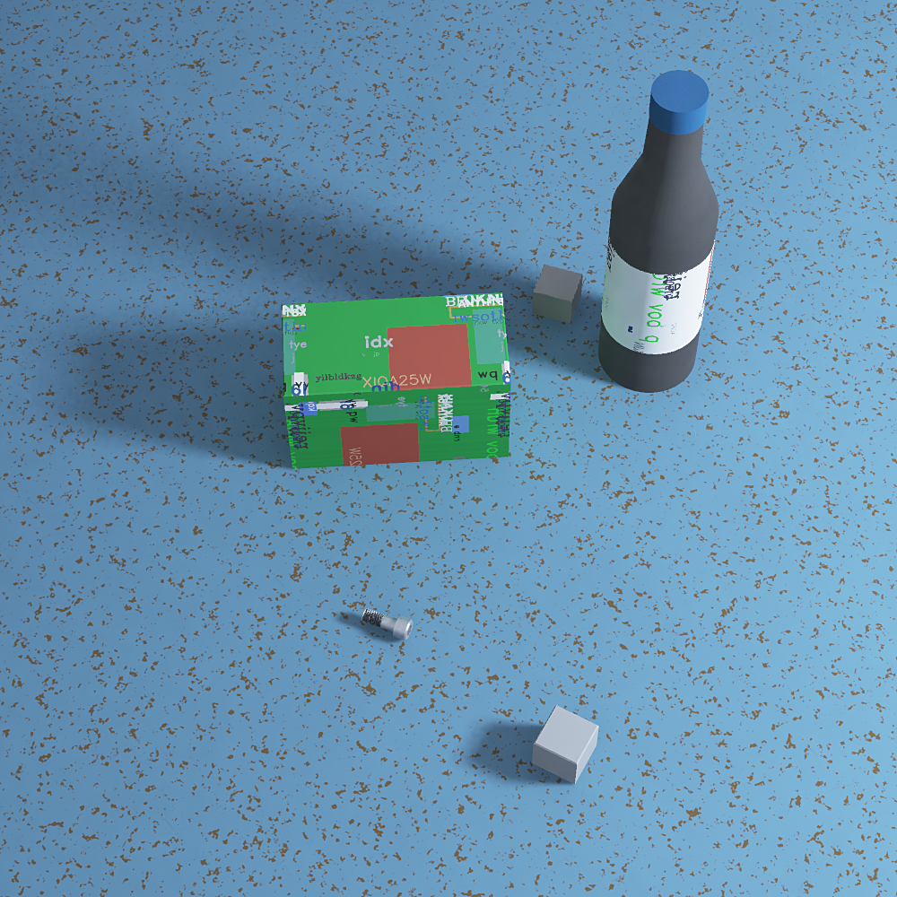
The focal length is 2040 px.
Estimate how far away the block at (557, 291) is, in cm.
124.0
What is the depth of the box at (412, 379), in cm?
115.1
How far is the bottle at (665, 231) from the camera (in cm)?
112.7
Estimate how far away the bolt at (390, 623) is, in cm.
116.0
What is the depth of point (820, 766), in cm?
110.3
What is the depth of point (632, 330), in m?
1.191
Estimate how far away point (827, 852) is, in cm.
107.5
